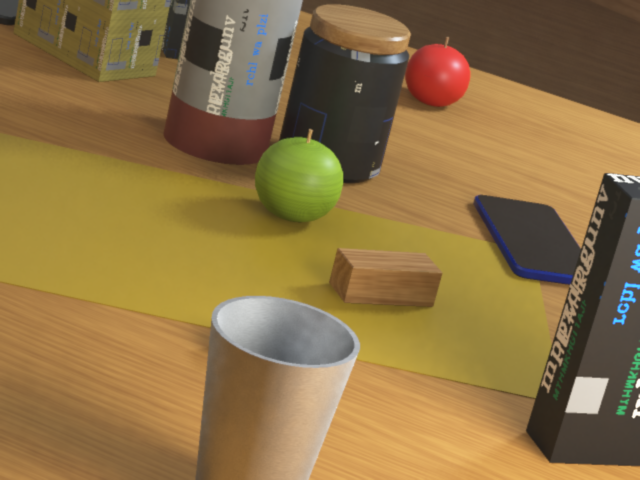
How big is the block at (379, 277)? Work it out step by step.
Physical size ≈ 7.7 cm
Edges: (331, 274), (439, 281)
Apparent size = √((439 - 331)² + (281 - 274)²) = 108 px
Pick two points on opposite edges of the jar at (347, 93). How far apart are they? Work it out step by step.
Physical size ≈ 8.6 cm
Edges: (293, 80), (396, 106)
Apparent size = √((396 - 293)² + (106 - 80)²) = 106 px
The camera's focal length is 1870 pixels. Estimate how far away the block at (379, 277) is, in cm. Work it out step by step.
Depth = focal length · physical size / apparent size = 1870 · 7.7 / 108 = 133.3 cm
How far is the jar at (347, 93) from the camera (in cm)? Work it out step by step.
Depth = focal length · physical size / apparent size = 1870 · 8.6 / 106 = 151.7 cm
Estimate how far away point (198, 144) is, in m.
1.507
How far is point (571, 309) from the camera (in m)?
1.149
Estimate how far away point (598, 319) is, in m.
1.123
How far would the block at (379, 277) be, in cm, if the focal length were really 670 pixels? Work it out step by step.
Depth = focal length · physical size / apparent size = 670 · 7.7 / 108 = 47.8 cm
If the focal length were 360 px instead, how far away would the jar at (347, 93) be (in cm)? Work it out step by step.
Depth = focal length · physical size / apparent size = 360 · 8.6 / 106 = 29.2 cm
